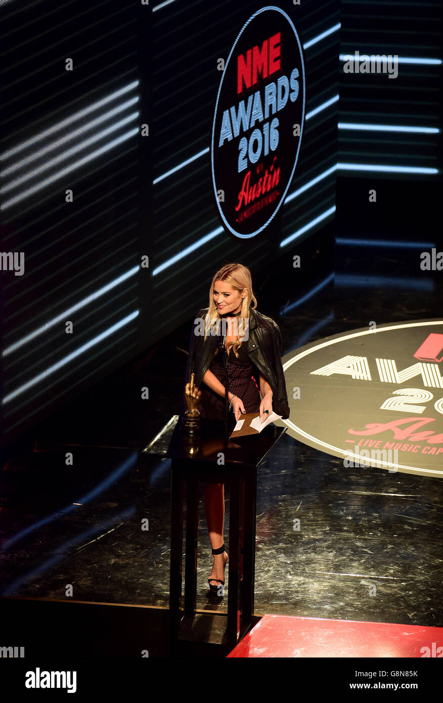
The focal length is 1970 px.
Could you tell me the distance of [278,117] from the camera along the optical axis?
2092 cm

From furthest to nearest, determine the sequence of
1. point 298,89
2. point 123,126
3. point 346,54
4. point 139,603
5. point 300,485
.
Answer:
point 346,54 > point 298,89 > point 123,126 > point 300,485 > point 139,603

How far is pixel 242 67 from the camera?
19.1m

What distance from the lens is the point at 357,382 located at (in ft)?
53.4

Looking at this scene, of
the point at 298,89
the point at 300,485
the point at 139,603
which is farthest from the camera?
the point at 298,89

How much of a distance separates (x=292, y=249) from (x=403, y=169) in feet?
14.5

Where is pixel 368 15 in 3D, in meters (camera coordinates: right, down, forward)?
(1.92, -4.40, 25.73)

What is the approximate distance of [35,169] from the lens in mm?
13172

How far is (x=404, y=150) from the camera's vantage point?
26875 mm

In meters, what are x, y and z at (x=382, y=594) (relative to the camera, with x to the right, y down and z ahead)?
(0.84, 1.27, 10.30)

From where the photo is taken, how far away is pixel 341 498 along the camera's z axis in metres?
12.5

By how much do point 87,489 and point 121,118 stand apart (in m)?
3.86

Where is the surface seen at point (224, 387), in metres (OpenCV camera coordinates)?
(0.01, 0.18, 9.59)

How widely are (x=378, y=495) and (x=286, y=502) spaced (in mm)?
615

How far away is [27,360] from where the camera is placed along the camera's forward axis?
1352cm

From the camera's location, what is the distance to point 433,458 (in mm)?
13523

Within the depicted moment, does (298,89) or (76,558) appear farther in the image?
(298,89)

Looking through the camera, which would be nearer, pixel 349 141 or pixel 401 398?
pixel 401 398

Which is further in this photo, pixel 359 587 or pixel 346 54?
pixel 346 54

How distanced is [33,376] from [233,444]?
5.20 meters

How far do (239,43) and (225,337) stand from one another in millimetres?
9823

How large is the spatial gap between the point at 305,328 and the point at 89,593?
28.8 feet

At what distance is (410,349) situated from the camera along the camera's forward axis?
17672 mm
